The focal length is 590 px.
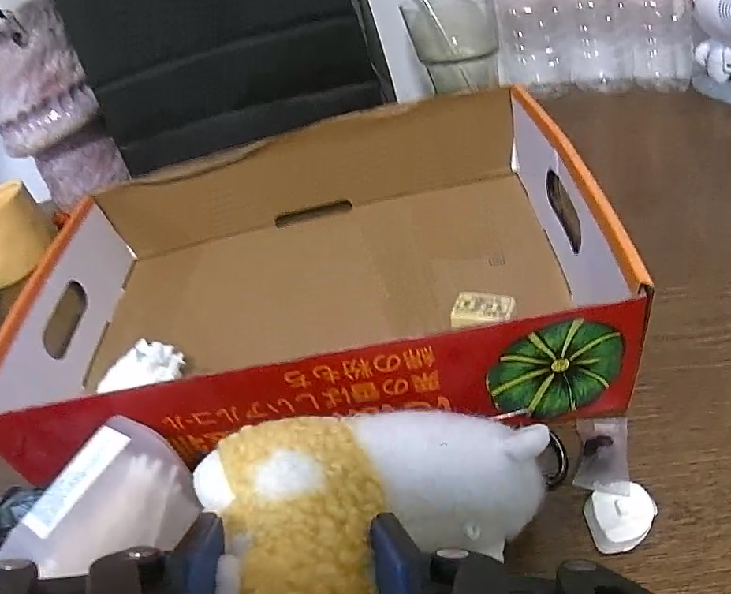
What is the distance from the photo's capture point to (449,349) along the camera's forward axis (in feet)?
0.71

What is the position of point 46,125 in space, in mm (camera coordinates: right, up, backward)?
(-301, 178, -496)

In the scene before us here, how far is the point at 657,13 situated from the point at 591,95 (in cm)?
11.0

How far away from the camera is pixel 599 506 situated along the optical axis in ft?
0.68

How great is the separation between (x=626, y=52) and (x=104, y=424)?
0.53 metres

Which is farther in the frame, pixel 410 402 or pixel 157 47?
pixel 157 47

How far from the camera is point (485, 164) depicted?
0.41 m

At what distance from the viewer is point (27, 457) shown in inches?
10.37

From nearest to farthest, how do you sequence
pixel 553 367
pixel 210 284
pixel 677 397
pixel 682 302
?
pixel 553 367 → pixel 677 397 → pixel 682 302 → pixel 210 284

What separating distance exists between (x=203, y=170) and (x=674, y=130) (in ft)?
1.26

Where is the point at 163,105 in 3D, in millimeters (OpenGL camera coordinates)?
(-176, 179, -492)

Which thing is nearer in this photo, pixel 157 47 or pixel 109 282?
pixel 109 282

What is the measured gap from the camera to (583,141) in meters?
0.44

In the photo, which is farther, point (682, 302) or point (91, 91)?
point (91, 91)

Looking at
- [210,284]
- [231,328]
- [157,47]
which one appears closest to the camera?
[231,328]

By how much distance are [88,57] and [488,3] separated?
0.36 m

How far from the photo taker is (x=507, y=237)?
363mm

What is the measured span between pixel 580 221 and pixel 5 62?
1.663 feet

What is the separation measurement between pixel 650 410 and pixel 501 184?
0.700 feet

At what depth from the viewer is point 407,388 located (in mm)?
232

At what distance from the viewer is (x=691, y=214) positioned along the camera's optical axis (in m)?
0.35

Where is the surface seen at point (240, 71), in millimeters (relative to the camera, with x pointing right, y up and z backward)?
(-100, 196, -469)

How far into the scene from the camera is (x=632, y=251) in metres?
0.22
